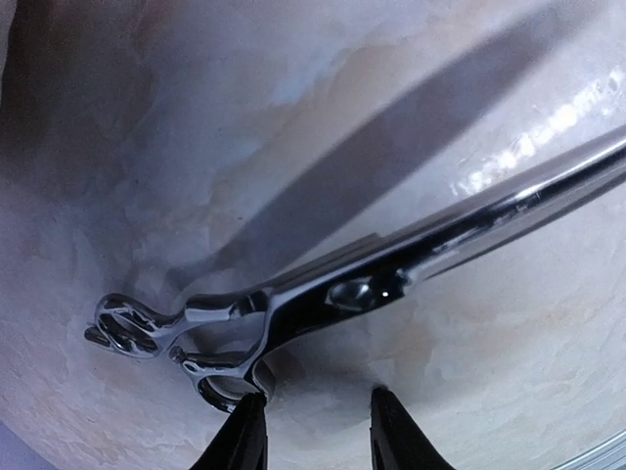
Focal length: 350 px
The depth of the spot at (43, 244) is 8.8 cm.
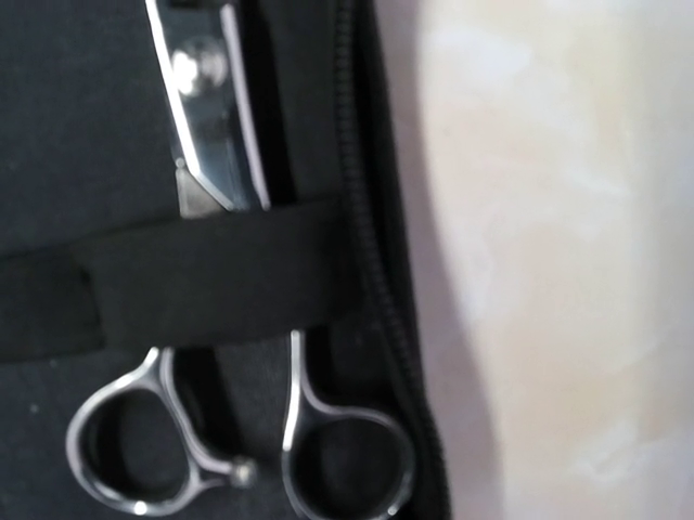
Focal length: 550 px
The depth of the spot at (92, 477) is 8.9 cm.
